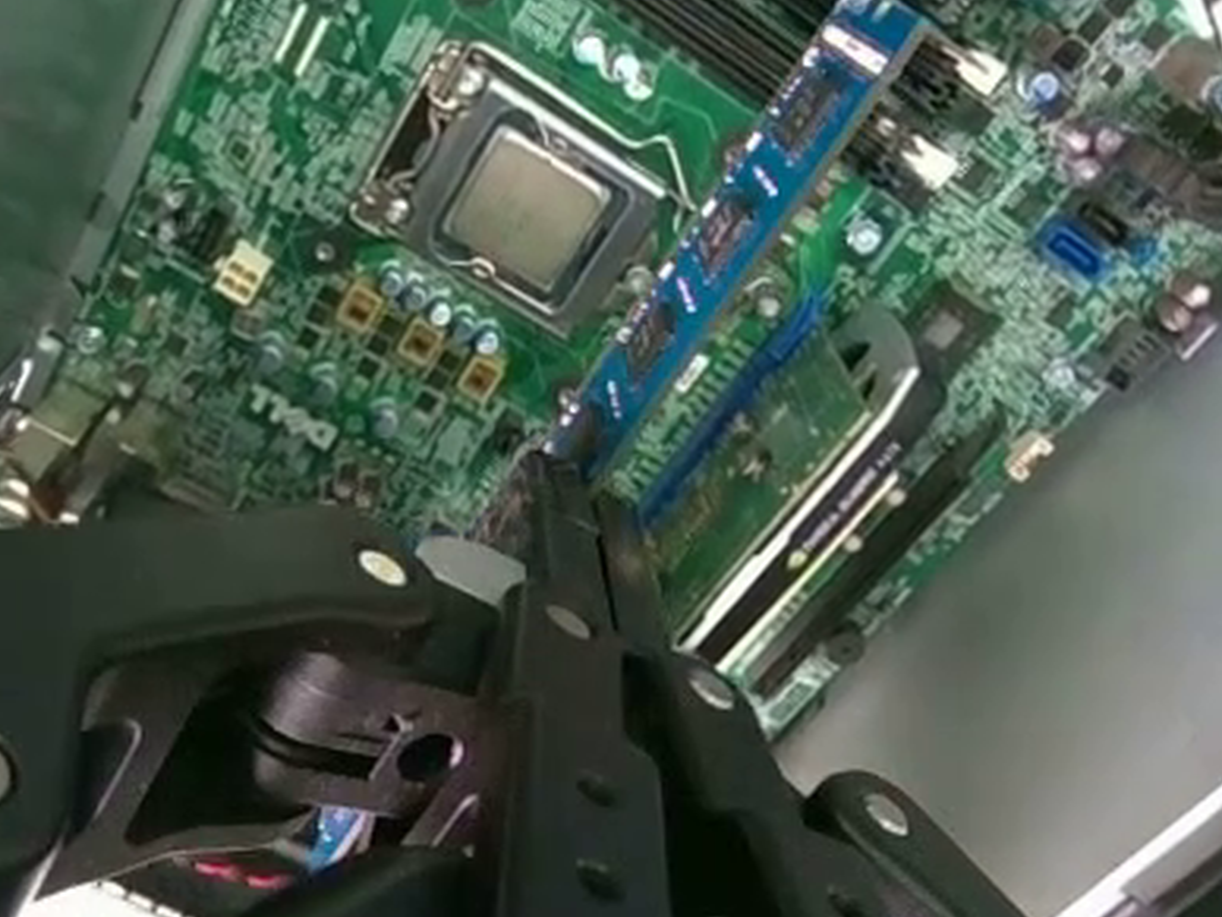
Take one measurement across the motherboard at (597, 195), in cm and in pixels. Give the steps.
Physical size ≈ 24.9 cm
Endpoints: (199, 44), (1109, 390)
Apparent size = √((1109 - 199)² + (390 - 44)²) = 974 px
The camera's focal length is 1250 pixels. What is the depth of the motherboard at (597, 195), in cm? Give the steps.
Distance = focal length × physical size / apparent size = 1250 × 24.9 / 974 = 32.0 cm
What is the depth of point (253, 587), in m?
0.105
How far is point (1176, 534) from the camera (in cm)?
28.8
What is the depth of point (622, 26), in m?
0.291
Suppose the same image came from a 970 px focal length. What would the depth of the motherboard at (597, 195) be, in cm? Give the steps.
Distance = focal length × physical size / apparent size = 970 × 24.9 / 974 = 24.8 cm
